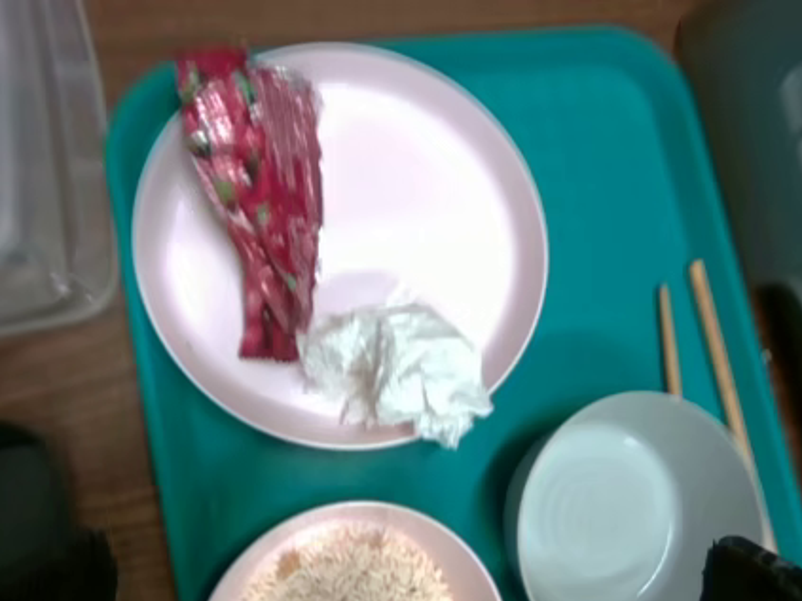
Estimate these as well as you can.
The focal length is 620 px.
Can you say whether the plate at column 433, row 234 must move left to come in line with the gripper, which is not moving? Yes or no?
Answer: Yes.
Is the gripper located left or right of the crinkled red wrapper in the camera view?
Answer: Right.
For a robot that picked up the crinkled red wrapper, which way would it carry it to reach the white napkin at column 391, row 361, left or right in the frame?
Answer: Right.
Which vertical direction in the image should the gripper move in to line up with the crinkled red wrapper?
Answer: Up.
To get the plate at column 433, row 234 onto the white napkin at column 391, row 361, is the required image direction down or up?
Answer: Down.
